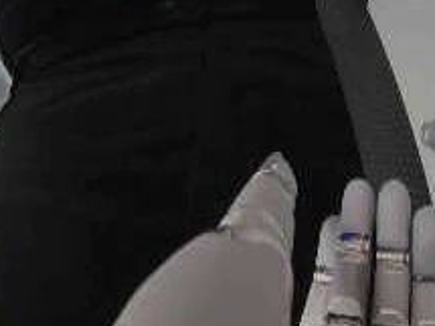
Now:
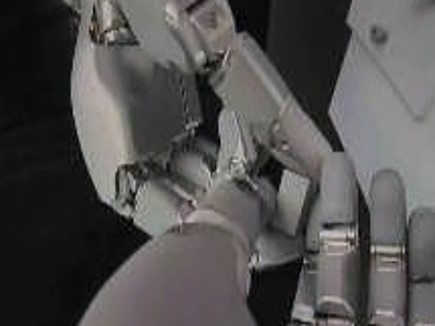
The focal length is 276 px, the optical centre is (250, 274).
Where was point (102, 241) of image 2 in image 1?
[156, 150]
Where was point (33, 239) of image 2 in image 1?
[91, 150]
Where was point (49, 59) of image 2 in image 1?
out of view
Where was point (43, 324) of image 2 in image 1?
[96, 224]
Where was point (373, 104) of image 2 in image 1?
out of view
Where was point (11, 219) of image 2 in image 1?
[70, 133]
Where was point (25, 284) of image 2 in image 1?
[81, 189]
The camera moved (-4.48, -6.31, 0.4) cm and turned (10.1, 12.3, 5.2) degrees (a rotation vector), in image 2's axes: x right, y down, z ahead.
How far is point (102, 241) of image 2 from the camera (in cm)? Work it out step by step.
Same point in image 1: (156, 150)
Lens distortion: too large to triangulate
Estimated depth ≈ 80.9 cm
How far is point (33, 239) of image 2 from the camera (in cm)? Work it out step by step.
Same point in image 1: (91, 150)
Lens distortion: too large to triangulate
Estimated depth ≈ 80.4 cm
